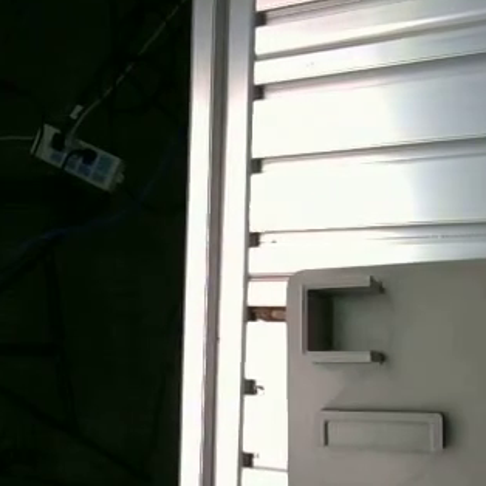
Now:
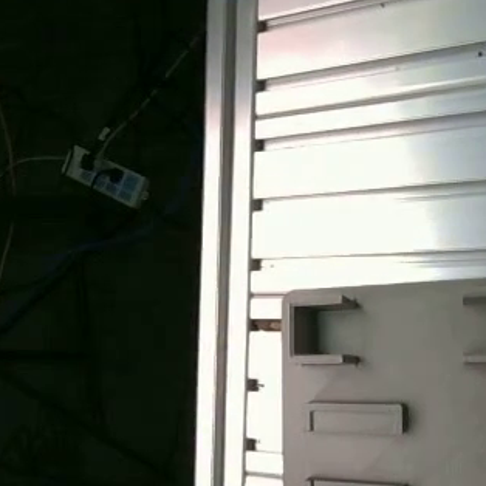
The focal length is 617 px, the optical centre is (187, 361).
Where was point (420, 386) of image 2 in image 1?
[464, 390]
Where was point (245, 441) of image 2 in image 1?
[240, 456]
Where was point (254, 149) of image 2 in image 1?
[252, 97]
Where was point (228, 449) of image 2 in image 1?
[220, 465]
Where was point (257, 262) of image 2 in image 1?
[256, 236]
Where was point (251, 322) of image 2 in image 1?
[248, 310]
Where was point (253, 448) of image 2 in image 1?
[250, 464]
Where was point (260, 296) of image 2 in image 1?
[260, 278]
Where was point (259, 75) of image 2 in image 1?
[258, 6]
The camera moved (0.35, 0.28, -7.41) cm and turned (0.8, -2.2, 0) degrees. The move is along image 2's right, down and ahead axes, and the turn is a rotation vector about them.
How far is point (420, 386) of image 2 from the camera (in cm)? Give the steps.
Same point in image 1: (464, 390)
Lens distortion: small
Without the rotation = (464, 390) rotated by (-0.8, 2.2, 0) degrees = (493, 399)
Shift in x = 493 − 420 = 73 px
Pixels from centre = 493 − 187 = 306 px
Depth = (focal length × move right − pixels from centre × move ahead) / shift = (617 × 0.35 − 306 × (-7.41)) / 73 = (215.95 − (-2267.46)) / 73 = 2483.41 / 73 = 34.0 cm
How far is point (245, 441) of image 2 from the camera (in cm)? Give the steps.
Same point in image 1: (240, 456)
Lens distortion: small
Without the rotation = (240, 456) rotated by (-0.8, 2.2, 0) degrees = (264, 465)
Shift in y = 465 − 441 = 24 px
Pixels from centre = 465 − 361 = 104 px
Depth = (focal length × move down − pixels from centre × move ahead) / shift = (617 × 0.28 − 104 × (-7.41)) / 24 = (172.76 − (-770.64)) / 24 = 943.4 / 24 = 39.3 cm
